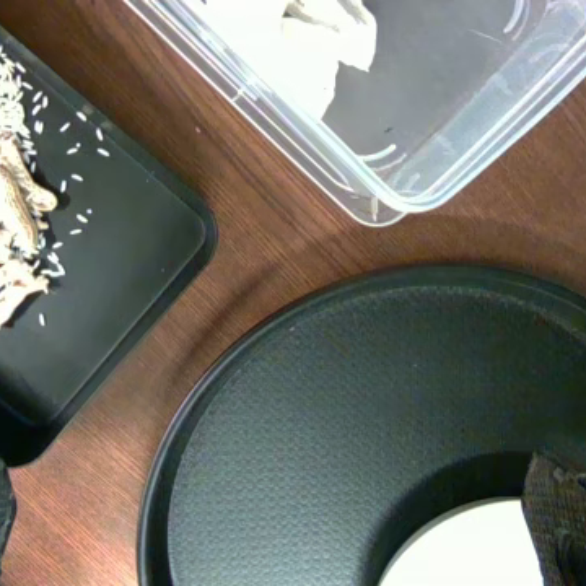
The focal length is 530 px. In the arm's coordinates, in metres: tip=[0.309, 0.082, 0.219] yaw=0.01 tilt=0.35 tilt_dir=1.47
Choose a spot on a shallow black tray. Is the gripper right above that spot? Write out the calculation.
Shallow black tray: at (2, 384)
Where the gripper would land: (257, 310)
Gap right in the image: about -0.155 m
Gap up in the image: about -0.046 m
Image right, in the arm's axes = (cos(yaw), sin(yaw)) = (cos(0.01), sin(0.01)) = (1.000, 0.010)
Image up, in the arm's axes = (-sin(yaw), cos(yaw)) = (-0.010, 1.000)
Move = gap right * image right + gap up * image up = -0.155 * (1.000, 0.010) + (-0.046) * (-0.010, 1.000) = (-0.155, -0.048) m
Target = tip + move = (0.309, 0.082) + (-0.155, -0.048) = (0.154, 0.034) m
Length of the move = sqrt((-0.155)^2 + (-0.048)^2) = 0.162 m
Lined up (within 0.02 m)? 0.162 >= 0.02, so no
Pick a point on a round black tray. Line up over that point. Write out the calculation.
Round black tray: at (371, 414)
Where the gripper would land: (257, 310)
Gap right in the image: about 0.072 m
Gap up in the image: about -0.065 m
Image right, in the arm's axes = (cos(yaw), sin(yaw)) = (cos(0.01), sin(0.01)) = (1.000, 0.010)
Image up, in the arm's axes = (-sin(yaw), cos(yaw)) = (-0.010, 1.000)
Move = gap right * image right + gap up * image up = 0.072 * (1.000, 0.010) + (-0.065) * (-0.010, 1.000) = (0.073, -0.064) m
Target = tip + move = (0.309, 0.082) + (0.073, -0.064) = (0.382, 0.018) m
Length of the move = sqrt(0.073^2 + (-0.064)^2) = 0.097 m
Lined up to begin with (within 0.02 m)? 0.097 >= 0.02, so no
